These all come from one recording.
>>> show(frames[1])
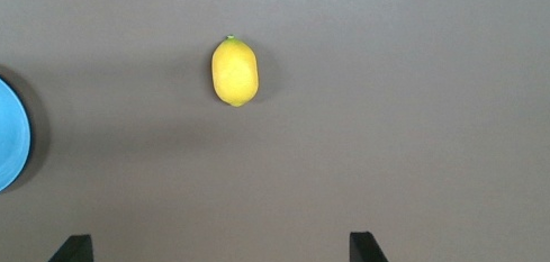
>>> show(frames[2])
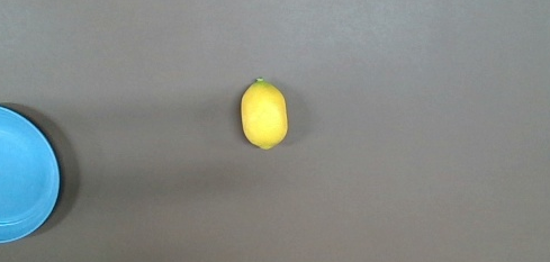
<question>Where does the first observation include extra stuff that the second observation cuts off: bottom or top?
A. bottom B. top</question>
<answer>A. bottom</answer>
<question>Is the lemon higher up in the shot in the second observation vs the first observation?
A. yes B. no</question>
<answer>B. no</answer>
